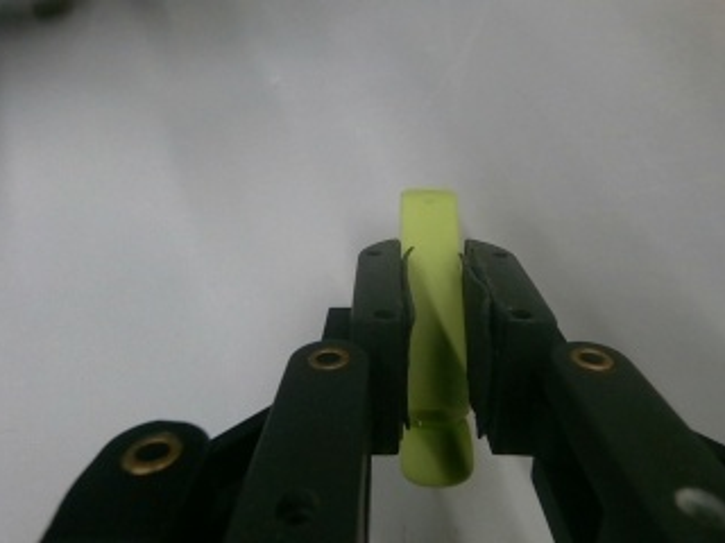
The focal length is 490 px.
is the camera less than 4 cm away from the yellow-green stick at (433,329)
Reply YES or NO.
NO

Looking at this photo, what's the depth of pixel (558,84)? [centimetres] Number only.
16.0

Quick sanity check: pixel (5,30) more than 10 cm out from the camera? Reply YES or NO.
YES

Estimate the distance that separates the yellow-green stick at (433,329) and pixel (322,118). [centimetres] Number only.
9.5

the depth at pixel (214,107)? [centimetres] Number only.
16.9

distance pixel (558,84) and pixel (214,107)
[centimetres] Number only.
11.6

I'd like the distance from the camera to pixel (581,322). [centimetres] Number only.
12.0

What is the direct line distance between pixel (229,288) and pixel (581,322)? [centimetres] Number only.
9.1

